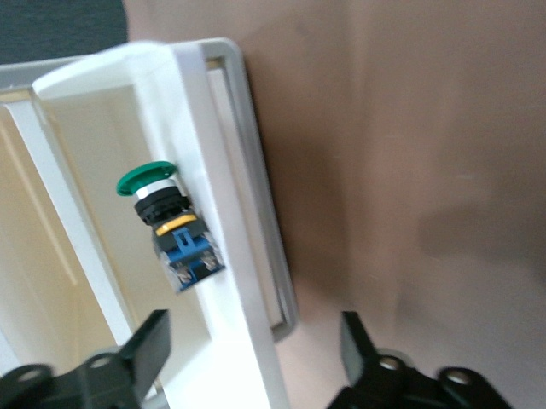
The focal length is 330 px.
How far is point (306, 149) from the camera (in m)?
0.233
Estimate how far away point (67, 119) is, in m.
0.234
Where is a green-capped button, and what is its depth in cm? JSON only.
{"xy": [152, 172], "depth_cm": 21.0}
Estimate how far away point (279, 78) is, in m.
0.234
